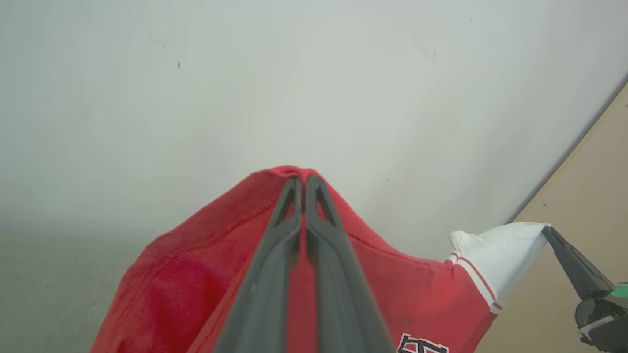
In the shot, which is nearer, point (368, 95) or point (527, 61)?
point (368, 95)

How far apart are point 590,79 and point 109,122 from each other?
141.2 centimetres

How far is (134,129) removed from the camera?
428mm

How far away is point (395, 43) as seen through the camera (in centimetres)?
58.3

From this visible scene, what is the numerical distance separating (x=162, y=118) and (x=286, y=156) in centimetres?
24.5

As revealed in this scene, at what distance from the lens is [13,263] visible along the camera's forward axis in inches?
11.14

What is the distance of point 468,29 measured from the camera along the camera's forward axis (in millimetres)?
640

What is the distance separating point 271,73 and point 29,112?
14.35 inches

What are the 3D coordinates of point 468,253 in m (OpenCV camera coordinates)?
(0.164, 0.082, 0.305)

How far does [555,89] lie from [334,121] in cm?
79.5

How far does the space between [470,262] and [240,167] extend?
414mm

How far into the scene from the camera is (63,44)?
1.117 feet

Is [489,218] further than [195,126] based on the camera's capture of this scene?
Yes

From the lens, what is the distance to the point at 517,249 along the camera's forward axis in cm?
32.8

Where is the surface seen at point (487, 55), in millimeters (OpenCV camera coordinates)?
(422, -298, 699)

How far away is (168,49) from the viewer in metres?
0.407

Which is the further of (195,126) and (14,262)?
(195,126)

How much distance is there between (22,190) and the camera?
38.0cm

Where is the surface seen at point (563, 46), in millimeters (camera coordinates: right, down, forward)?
(727, -378, 821)

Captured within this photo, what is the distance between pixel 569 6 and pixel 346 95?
0.705 meters

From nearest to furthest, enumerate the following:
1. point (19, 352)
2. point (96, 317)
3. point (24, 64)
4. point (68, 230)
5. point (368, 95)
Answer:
point (19, 352), point (96, 317), point (24, 64), point (68, 230), point (368, 95)

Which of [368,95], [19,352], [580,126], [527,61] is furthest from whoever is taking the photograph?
[580,126]

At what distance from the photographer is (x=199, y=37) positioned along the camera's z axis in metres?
0.422
